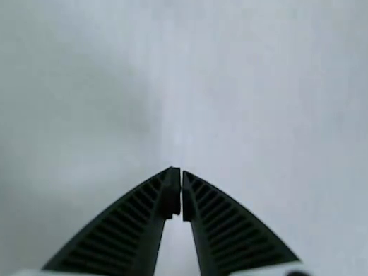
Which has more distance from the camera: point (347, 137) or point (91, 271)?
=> Point (347, 137)
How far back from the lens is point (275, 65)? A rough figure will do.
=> 143 mm
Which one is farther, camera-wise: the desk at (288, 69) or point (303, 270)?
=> The desk at (288, 69)
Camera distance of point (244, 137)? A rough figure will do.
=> 153 mm
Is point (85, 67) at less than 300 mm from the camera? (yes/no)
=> Yes
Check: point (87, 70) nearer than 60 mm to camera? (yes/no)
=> No
